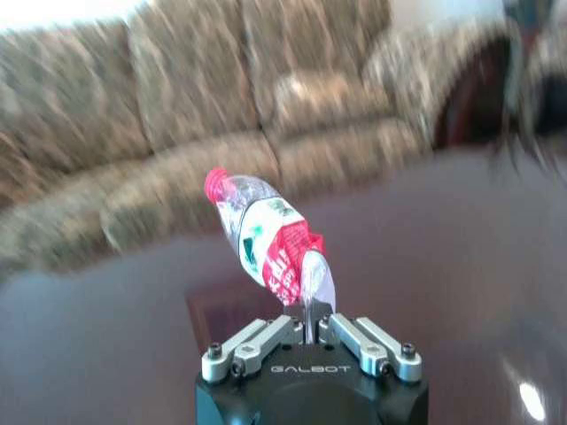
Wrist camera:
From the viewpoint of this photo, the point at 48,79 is 127.2 cm away.
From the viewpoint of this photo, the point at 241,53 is 137.6 cm away.
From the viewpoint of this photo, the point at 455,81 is 93.6 cm away.
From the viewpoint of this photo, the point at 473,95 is 97.5 cm away.
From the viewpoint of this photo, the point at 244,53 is 138.1 cm away.
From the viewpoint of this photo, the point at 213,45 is 134.6 cm away.
